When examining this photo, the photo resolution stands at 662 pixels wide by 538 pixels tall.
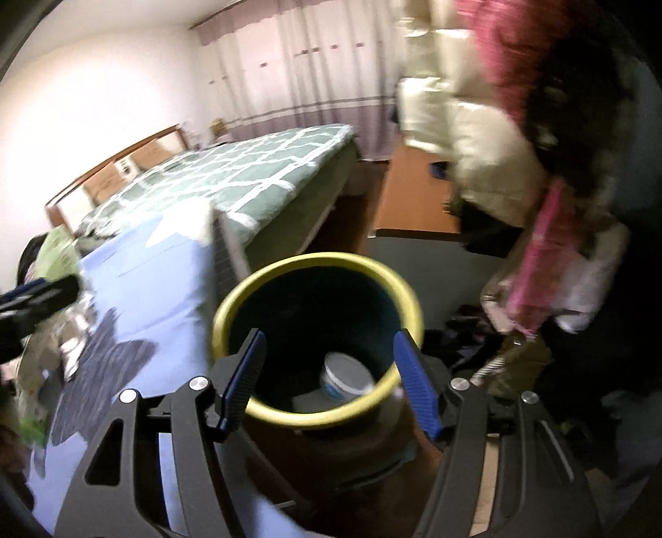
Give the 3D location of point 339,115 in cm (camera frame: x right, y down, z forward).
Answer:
(12.8, -173.4, 246.0)

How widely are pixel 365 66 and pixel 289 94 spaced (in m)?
0.951

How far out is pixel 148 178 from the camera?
5.897 ft

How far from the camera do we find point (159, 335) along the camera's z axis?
0.709 ft

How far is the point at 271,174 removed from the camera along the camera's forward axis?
3.583 feet

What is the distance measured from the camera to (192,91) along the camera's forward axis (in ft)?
7.825

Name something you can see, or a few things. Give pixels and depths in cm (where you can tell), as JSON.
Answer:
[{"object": "white plastic cup", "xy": [348, 379]}, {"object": "yellow-rimmed dark bin", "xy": [315, 259], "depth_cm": 34.8}, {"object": "blurred green packet", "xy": [58, 253]}]

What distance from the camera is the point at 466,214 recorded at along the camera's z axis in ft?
1.166

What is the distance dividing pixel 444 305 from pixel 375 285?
47.2cm

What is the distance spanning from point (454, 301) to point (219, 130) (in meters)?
3.589

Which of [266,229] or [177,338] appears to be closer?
[177,338]

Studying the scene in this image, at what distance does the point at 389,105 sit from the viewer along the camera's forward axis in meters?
2.229

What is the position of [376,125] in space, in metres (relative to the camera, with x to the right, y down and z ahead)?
(0.523, -1.578, 2.404)

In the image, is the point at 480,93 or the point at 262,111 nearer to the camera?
the point at 480,93

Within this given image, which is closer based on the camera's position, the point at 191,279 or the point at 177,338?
the point at 177,338

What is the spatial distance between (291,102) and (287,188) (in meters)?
2.254

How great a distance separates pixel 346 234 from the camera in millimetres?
1826

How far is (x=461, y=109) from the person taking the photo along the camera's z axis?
0.646 feet
